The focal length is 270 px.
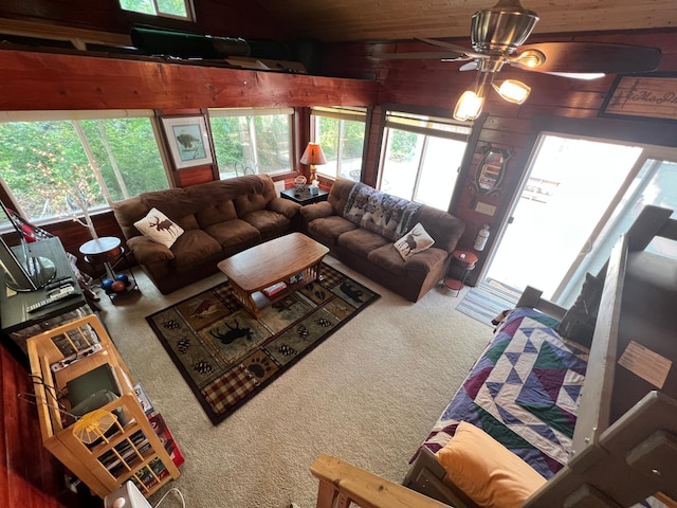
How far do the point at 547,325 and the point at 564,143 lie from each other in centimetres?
192

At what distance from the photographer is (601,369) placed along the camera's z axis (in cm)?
54

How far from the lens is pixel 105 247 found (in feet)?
9.12

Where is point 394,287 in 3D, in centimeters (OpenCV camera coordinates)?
(67, 40, 331)

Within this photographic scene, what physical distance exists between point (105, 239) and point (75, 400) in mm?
2070

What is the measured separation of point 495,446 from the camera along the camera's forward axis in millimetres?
1268

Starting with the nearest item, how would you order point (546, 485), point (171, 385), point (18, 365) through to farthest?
point (546, 485), point (18, 365), point (171, 385)

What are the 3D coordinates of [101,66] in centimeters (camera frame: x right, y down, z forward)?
(-150, -119, 173)

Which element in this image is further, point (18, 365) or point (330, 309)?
point (330, 309)

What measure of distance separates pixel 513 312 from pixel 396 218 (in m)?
1.80

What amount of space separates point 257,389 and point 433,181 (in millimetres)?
3268

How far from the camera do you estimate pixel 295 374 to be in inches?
92.2

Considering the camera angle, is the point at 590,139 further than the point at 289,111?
No

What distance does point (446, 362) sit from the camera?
8.29 ft

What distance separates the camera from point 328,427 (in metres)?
2.00

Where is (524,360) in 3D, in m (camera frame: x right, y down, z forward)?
(1.25, 0.71, 1.84)

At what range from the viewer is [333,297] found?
10.4 feet

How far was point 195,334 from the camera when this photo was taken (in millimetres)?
2609

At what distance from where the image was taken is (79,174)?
2.96 metres

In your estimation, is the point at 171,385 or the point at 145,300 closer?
the point at 171,385

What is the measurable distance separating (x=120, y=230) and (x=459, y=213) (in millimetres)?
4208

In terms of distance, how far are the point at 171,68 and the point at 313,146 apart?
7.57 feet

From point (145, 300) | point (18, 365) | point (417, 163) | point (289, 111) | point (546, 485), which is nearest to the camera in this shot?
point (546, 485)
